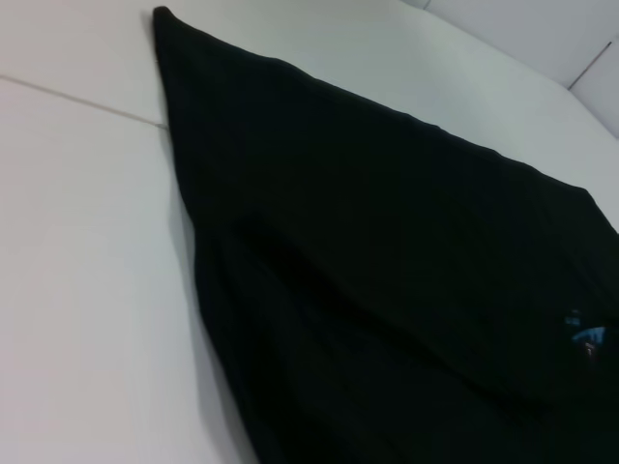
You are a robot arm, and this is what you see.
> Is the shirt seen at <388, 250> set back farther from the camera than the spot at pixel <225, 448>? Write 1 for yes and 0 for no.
1
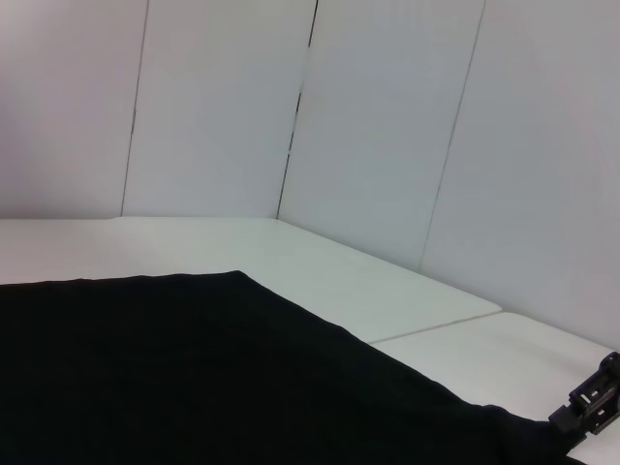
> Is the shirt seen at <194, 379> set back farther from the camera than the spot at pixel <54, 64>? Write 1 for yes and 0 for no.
0
